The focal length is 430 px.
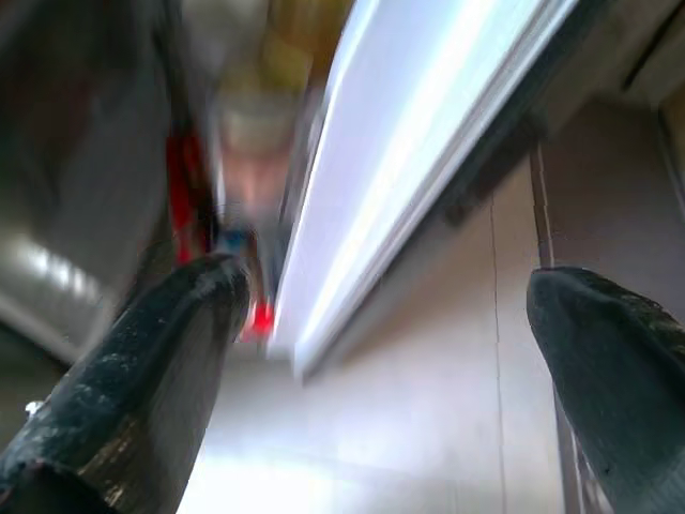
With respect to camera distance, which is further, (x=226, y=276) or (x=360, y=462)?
(x=360, y=462)

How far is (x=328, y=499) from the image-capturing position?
0.688 metres

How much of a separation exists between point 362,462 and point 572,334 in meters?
0.721

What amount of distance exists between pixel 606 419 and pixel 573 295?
0.023 metres

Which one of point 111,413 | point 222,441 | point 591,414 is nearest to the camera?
point 111,413

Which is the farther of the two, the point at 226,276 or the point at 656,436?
the point at 226,276

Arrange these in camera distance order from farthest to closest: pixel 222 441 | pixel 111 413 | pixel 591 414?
1. pixel 222 441
2. pixel 591 414
3. pixel 111 413

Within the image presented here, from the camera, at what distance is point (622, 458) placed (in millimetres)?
73

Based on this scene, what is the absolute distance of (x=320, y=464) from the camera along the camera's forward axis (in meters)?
0.706

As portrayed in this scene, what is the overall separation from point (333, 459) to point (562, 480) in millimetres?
433

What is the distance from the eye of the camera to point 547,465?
79.6 centimetres

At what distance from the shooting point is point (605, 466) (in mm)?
77

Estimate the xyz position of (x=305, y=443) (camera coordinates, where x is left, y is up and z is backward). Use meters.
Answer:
(0.063, -0.319, -0.713)

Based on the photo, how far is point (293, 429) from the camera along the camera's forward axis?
2.358 feet

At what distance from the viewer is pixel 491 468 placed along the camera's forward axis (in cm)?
77.6

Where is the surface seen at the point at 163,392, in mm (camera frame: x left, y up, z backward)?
(26, -20, -61)

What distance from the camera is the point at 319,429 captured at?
729 mm

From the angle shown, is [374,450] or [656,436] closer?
[656,436]

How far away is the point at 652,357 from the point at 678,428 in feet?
0.033

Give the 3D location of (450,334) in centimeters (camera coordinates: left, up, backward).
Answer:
(-21.1, -16.4, -85.1)

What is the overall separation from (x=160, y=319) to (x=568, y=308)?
0.246 ft

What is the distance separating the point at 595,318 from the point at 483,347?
0.834 m

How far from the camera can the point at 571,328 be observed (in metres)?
0.084
